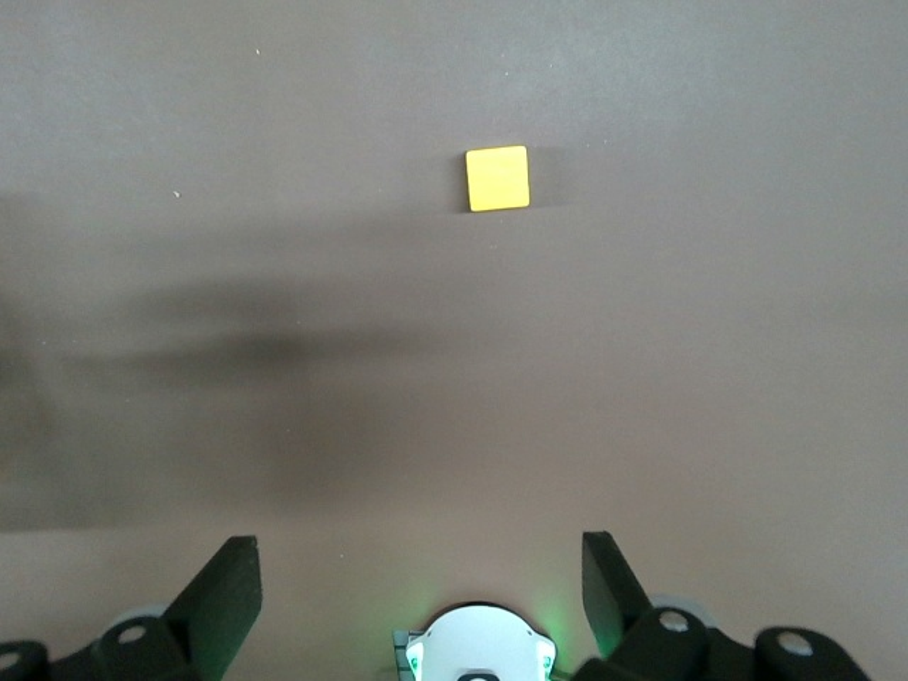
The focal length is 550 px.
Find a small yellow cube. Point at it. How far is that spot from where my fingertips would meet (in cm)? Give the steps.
Where the fingertips would meet: at (421, 542), depth ~ 16.4 cm
Small yellow cube: at (497, 170), depth ~ 46.8 cm
Forward = object depth - fingertip depth = 46.8 - 16.4 = 30.4 cm
Right of the fingertips ~ 4.5 cm
Down from the fingertips ~ -20.6 cm
Straight-line distance = sqrt(forward**2 + right**2 + down**2) = sqrt(30.4**2 + 4.5**2 + (-20.6)**2) = 37.0 cm
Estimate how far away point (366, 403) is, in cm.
58.8
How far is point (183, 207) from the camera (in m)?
0.52
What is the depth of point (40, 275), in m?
0.55
